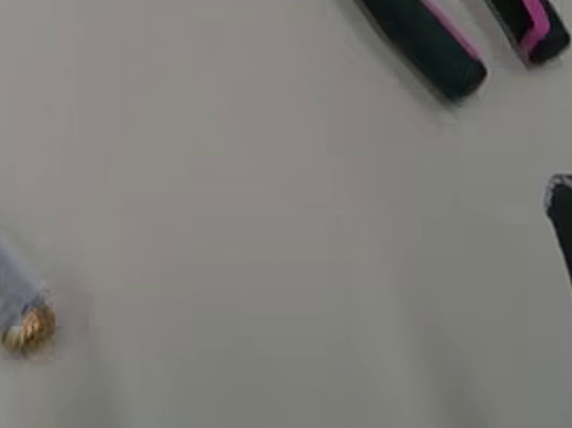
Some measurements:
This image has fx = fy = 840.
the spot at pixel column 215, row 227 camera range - 20.8cm
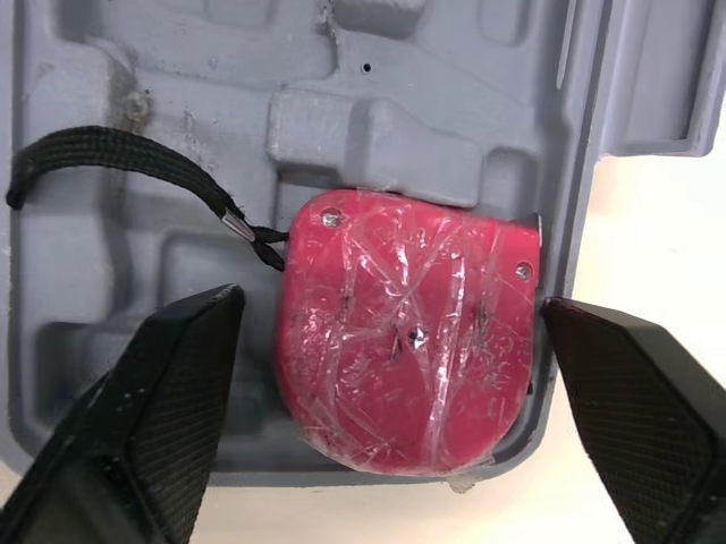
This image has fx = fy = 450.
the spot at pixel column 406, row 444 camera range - 8.6cm
